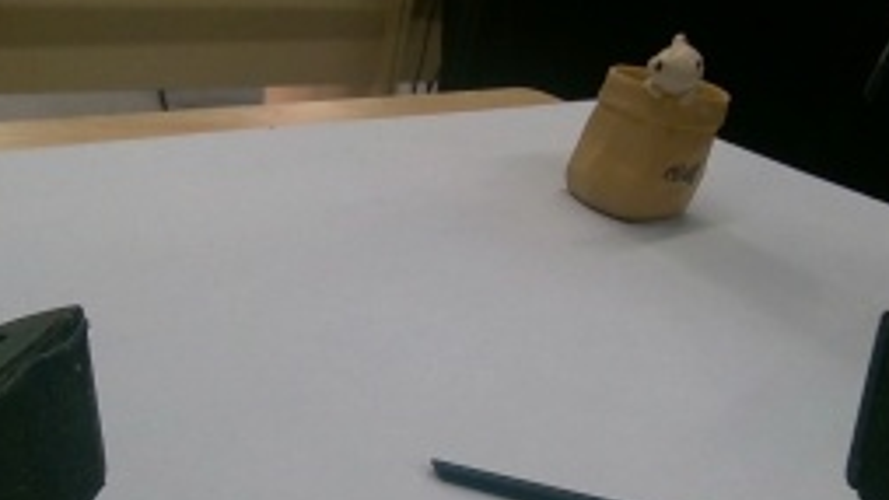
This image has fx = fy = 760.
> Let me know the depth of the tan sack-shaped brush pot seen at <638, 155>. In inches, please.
17.2 in
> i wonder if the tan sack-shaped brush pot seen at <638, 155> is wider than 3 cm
yes
